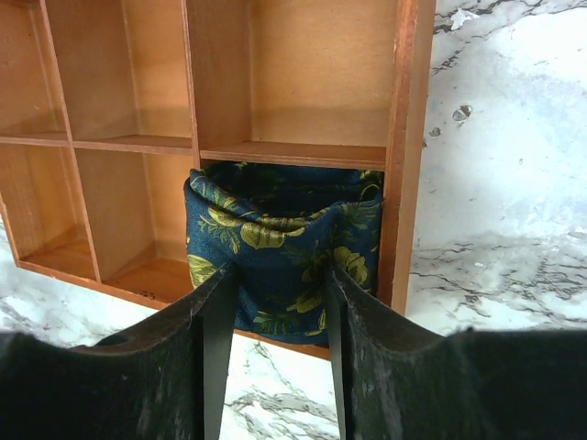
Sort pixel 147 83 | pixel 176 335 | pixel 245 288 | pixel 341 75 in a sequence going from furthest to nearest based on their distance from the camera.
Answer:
1. pixel 147 83
2. pixel 341 75
3. pixel 245 288
4. pixel 176 335

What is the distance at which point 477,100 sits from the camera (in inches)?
5.82

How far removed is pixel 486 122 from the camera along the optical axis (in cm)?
14.9

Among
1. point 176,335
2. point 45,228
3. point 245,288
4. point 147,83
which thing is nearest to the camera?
point 176,335

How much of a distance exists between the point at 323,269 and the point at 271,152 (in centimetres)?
5.4

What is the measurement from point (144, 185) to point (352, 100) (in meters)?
0.147

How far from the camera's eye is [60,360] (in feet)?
0.136

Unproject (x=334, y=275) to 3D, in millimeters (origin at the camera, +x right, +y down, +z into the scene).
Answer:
(13, 18, 122)

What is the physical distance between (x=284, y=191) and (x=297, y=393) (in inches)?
5.99

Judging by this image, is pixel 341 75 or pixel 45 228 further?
pixel 45 228

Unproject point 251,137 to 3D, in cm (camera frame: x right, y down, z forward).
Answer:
(-2.4, -4.6, 19.3)

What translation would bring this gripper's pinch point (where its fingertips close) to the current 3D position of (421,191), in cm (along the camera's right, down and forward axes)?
(6.5, -3.4, 1.9)

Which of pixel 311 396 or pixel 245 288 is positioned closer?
pixel 245 288

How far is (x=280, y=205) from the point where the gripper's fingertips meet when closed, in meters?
0.027

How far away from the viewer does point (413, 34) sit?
109 millimetres

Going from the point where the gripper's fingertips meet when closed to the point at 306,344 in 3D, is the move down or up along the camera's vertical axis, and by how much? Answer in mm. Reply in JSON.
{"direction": "down", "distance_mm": 31}

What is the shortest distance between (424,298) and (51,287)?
1.090ft

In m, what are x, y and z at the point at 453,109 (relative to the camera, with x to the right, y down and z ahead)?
(0.067, -0.048, 0.153)

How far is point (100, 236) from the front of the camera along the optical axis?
0.210m

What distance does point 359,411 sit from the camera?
0.068m

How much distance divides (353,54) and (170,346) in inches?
5.65

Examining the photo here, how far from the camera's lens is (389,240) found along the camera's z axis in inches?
5.18

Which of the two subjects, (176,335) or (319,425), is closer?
(176,335)

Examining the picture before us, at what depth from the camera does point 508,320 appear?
6.65 inches

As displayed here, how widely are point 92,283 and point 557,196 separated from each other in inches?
9.80

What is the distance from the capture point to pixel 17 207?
241 mm

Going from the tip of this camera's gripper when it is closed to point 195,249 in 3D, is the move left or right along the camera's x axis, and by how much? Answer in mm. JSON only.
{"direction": "left", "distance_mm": 35}
